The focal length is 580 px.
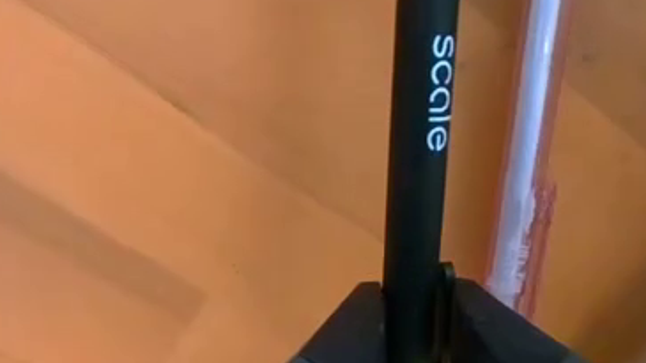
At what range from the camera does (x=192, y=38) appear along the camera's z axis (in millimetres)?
121

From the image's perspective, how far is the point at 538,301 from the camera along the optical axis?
0.447 feet

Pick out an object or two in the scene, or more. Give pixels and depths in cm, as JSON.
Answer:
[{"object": "black pen", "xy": [418, 101], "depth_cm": 9.1}]

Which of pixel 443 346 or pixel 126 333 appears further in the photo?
pixel 126 333

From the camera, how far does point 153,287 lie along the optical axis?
0.465 ft

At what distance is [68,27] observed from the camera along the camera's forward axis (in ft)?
0.402

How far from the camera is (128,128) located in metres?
0.129

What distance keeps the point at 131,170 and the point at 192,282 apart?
0.099ft

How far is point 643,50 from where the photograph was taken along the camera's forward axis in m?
0.116

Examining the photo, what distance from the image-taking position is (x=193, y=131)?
0.128 m

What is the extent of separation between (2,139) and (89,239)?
2.8 centimetres

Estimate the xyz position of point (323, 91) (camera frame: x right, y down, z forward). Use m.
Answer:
(0.000, -0.019, 0.123)

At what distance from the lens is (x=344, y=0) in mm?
117

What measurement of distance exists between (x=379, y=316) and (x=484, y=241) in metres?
0.054

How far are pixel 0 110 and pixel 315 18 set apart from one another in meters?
0.071

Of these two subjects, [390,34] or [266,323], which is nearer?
[390,34]

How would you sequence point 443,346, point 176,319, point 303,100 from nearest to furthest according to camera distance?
point 443,346 < point 303,100 < point 176,319

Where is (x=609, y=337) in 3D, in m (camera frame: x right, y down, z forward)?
(0.073, 0.039, 0.139)
